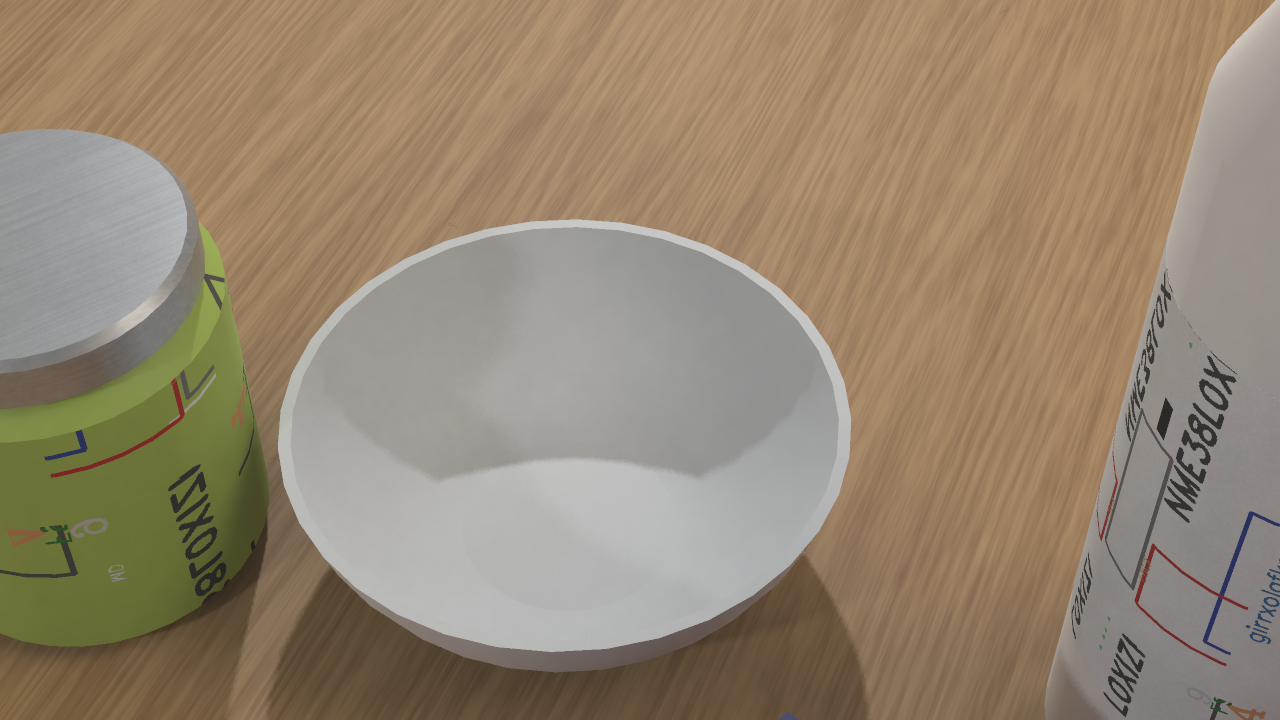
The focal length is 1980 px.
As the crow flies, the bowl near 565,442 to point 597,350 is 1 inch.
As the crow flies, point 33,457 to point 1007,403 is 10 inches.
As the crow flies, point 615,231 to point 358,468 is 4 inches.
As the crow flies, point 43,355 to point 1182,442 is 9 inches.
